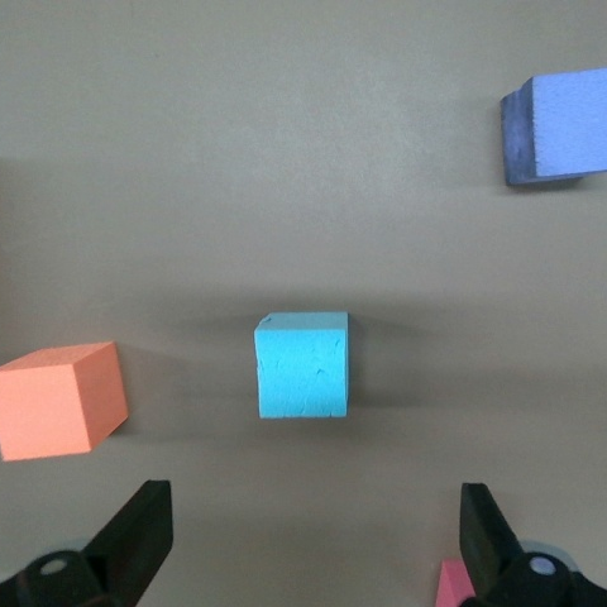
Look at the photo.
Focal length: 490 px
Compute the x-y correction (end-effector frame, no approach) needed to point the gripper at the blue block near (568,120).
Answer: 5.6 inches to the right and 6.4 inches up to line up with the blue block near (568,120).
Depth estimate for the blue block near (568,120), please.
Answer: It's about 11.5 inches away.
